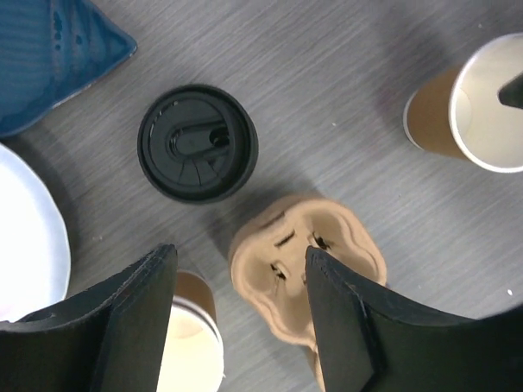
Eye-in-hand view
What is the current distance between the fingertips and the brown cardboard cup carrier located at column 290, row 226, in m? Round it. About 0.10 meters
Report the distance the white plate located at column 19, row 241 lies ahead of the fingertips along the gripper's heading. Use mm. About 91 millimeters
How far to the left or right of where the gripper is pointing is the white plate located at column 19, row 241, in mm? Left by 201 millimeters
